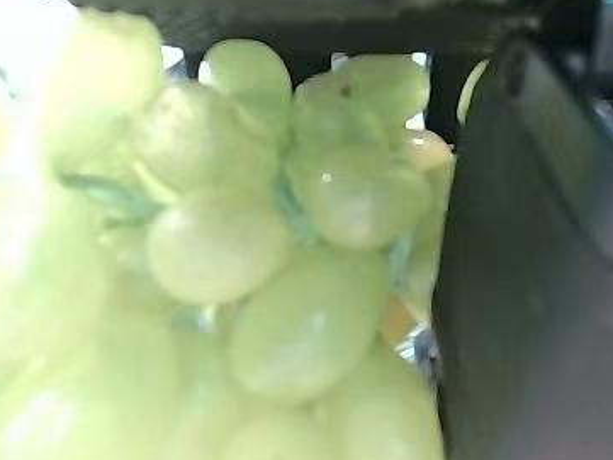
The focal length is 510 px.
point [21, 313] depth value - 75 millimeters
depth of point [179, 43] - 94 millimeters
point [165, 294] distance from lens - 87 millimeters
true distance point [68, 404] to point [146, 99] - 46 millimeters
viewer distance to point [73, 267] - 78 millimeters
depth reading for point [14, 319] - 75 millimeters
